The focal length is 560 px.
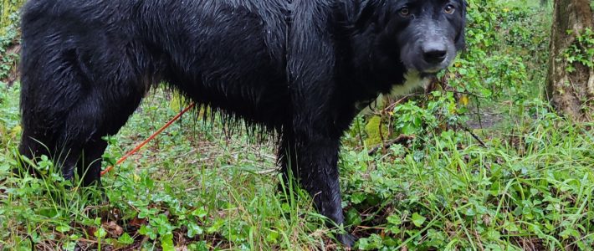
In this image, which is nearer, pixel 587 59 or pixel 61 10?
pixel 61 10

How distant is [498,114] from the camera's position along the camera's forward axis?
5309mm

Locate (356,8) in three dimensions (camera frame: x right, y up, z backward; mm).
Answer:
(312, 608, -2920)

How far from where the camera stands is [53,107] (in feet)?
9.61

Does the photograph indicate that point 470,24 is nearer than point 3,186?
No

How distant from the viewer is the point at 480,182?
3074mm

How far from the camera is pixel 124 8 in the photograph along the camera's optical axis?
296 centimetres

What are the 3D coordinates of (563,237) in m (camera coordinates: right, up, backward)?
(1.35, -0.57, -2.85)

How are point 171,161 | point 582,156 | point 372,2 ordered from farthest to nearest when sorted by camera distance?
point 171,161
point 582,156
point 372,2

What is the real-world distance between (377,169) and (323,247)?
1.09m

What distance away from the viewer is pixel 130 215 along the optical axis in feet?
9.71

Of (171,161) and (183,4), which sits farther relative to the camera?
(171,161)

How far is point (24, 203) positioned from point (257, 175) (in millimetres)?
1429

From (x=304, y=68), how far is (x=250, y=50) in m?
0.32

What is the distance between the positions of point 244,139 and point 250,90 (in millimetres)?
1878

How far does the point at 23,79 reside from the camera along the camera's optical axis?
3.01 metres

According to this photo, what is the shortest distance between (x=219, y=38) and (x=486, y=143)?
87.9 inches

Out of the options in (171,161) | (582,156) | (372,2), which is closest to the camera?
(372,2)

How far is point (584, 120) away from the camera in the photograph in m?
4.74

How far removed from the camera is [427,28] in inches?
109

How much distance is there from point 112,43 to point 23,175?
0.84 meters

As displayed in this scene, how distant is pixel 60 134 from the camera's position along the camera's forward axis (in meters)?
3.00

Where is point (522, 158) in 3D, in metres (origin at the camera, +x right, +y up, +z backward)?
(1.36, -0.20, -3.38)
